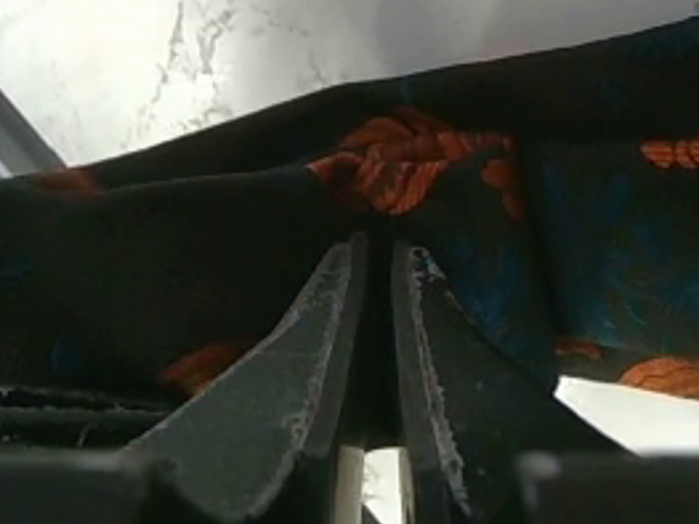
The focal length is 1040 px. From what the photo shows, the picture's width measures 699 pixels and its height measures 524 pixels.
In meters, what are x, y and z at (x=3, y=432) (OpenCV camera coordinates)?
(-0.037, 0.018, 0.116)

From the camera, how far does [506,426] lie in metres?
0.085

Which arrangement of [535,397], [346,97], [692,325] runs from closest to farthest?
1. [535,397]
2. [692,325]
3. [346,97]

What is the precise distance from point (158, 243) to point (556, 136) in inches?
2.22

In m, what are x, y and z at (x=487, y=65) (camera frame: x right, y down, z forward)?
(0.020, -0.029, 0.151)

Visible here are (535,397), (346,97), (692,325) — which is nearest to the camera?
(535,397)

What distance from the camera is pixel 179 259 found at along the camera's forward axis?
13.1 cm

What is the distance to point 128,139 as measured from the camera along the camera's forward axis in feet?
0.838

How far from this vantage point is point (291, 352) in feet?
0.347

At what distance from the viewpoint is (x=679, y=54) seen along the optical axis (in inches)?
4.91

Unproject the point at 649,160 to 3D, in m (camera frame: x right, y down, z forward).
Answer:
(0.037, -0.013, 0.127)

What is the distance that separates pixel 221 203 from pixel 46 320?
1.00 inches

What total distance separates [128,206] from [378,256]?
3.4 cm

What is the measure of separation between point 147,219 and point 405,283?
33 mm

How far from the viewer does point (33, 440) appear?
0.389 ft

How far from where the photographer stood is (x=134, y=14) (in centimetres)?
22.8

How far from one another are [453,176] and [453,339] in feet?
0.140

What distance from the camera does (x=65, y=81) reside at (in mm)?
267

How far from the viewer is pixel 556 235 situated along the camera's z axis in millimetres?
143

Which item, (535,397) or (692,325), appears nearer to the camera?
(535,397)

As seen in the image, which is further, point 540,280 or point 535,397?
point 540,280
